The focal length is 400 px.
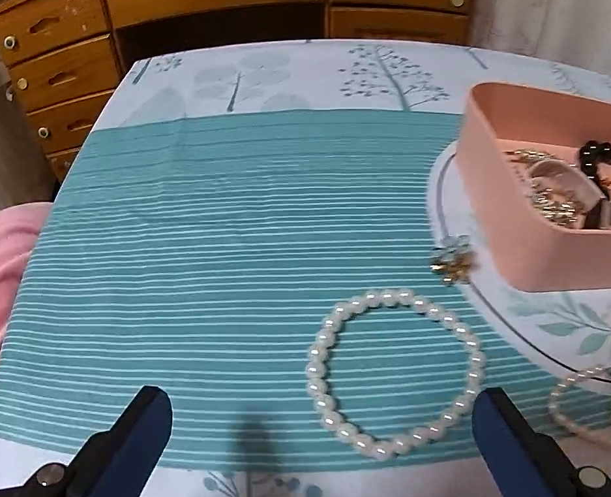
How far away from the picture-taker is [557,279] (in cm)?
16.5

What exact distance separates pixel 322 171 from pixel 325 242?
5.4cm

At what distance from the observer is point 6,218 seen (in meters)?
0.404

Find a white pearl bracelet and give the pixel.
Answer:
[395,373]

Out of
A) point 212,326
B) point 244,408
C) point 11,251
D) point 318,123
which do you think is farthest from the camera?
point 11,251

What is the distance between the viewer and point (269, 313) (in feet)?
0.566

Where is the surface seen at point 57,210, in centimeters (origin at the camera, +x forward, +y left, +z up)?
(22.3, 16.0, 2.7)

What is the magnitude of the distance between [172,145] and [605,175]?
1.010 feet

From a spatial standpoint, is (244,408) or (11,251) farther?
(11,251)

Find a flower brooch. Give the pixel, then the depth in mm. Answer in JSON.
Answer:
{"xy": [453, 258], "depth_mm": 173}

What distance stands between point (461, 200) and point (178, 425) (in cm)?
18.3

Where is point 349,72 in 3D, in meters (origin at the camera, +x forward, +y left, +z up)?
(0.312, -0.036, 0.147)

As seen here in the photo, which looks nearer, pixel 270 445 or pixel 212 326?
pixel 270 445

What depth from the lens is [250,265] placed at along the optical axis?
189mm

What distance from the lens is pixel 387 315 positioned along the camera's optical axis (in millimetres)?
170

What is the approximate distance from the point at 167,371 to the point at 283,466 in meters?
0.062

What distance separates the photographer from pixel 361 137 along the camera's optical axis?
251mm

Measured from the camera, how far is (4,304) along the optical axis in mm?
340

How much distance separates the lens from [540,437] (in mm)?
76
